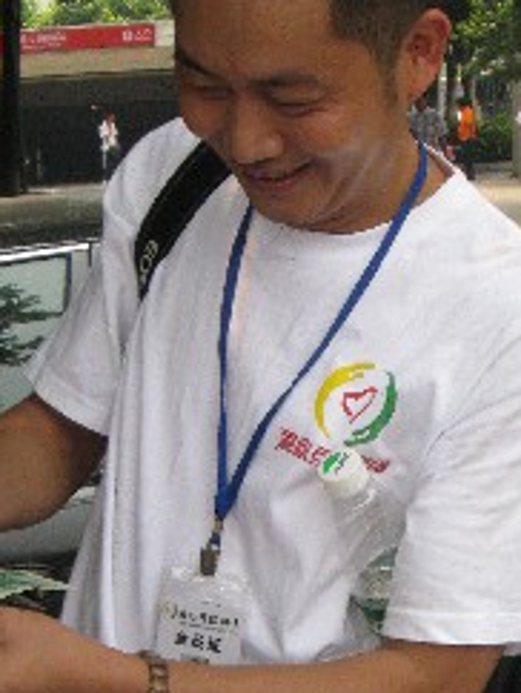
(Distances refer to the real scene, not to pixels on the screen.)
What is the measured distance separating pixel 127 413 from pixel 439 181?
377mm

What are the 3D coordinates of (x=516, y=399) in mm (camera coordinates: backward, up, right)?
(-1518, -46, 223)

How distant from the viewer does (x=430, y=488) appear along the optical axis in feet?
4.93

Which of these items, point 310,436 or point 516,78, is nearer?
point 310,436

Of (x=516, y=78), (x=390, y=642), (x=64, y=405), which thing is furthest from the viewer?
(x=516, y=78)

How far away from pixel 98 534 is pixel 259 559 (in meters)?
0.23

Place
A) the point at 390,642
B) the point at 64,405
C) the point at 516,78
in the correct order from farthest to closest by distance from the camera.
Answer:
the point at 516,78
the point at 64,405
the point at 390,642

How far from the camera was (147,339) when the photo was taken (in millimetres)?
1728

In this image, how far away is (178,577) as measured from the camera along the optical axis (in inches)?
63.0

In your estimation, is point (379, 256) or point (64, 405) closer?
point (379, 256)

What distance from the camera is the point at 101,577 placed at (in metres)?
1.71

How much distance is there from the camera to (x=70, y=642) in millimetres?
1400

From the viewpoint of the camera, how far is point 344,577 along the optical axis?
157cm

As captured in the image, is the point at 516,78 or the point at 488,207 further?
the point at 516,78

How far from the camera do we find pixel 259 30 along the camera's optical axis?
152cm

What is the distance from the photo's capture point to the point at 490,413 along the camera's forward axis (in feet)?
4.97

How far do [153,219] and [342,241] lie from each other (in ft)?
0.86

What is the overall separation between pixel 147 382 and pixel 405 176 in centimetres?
32

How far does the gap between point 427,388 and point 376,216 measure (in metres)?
0.18

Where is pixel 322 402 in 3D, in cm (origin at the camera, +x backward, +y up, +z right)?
(-156, -5, 5)

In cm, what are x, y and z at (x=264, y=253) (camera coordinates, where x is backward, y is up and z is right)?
(-165, 9, 0)

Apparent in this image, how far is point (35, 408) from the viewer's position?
192 centimetres

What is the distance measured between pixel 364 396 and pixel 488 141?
145ft
